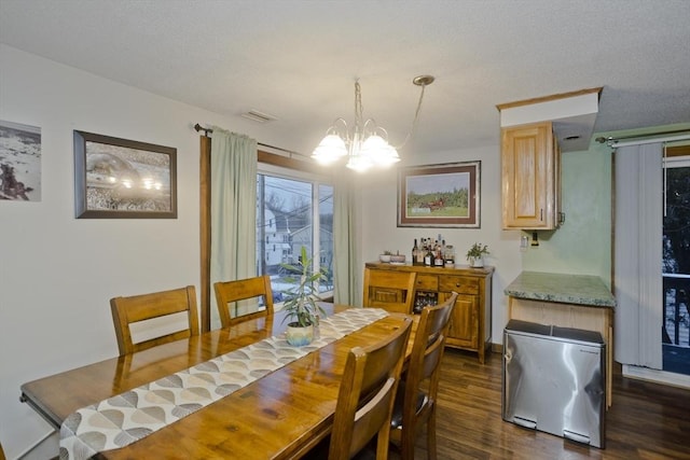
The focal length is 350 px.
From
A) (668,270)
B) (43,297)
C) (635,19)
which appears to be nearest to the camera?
(635,19)

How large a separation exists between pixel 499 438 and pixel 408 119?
8.29 feet

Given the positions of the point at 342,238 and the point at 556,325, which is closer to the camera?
the point at 556,325

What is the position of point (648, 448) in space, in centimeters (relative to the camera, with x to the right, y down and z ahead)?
(197, 142, 227)

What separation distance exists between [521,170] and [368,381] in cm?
229

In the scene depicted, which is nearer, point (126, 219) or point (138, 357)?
point (138, 357)

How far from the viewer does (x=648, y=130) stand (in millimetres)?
3268

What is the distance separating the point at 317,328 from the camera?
6.20 feet

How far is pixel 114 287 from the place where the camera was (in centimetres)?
234

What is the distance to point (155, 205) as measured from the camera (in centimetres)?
256

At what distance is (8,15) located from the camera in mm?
1602

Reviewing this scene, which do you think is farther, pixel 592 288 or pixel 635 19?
pixel 592 288

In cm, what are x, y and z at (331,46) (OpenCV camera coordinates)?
(-7, -97, 185)

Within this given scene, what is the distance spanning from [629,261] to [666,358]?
104 centimetres

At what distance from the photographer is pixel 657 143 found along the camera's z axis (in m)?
3.16

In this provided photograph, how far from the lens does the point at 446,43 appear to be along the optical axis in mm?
1810

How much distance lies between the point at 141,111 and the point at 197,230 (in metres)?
0.95

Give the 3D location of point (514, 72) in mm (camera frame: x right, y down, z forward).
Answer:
(1039, -963, 2146)

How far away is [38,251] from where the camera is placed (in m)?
1.99

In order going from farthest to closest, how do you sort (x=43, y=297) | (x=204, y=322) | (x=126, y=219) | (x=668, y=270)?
1. (x=668, y=270)
2. (x=204, y=322)
3. (x=126, y=219)
4. (x=43, y=297)

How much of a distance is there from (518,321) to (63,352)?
10.2 feet

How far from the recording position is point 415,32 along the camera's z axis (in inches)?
67.6

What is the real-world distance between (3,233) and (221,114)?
168 cm
